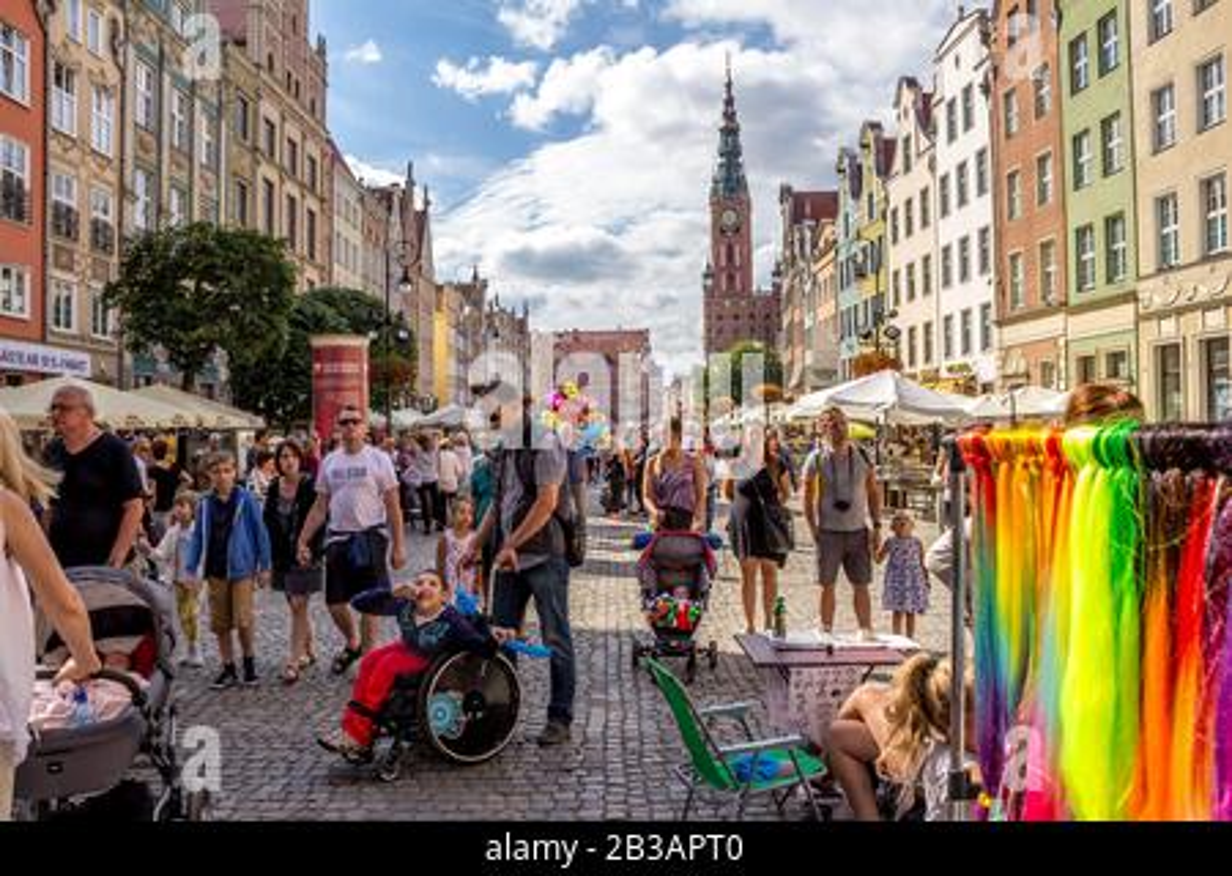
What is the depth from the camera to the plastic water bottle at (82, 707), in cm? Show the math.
Edges: (82, 684), (82, 725)
Physical size across the view ≈ 13.3 cm
Size in pixels = 725 − 684 = 41 px
Focal length ≈ 1080 px
Depth = focal length × physical size / size in pixels = 1080 × 13.3 / 41 = 350.3 cm
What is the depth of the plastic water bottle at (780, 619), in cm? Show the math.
Edges: (779, 596), (779, 637)
Physical size across the view ≈ 21.1 cm
Size in pixels = 637 − 596 = 41 px
Depth = focal length × physical size / size in pixels = 1080 × 21.1 / 41 = 555.8 cm
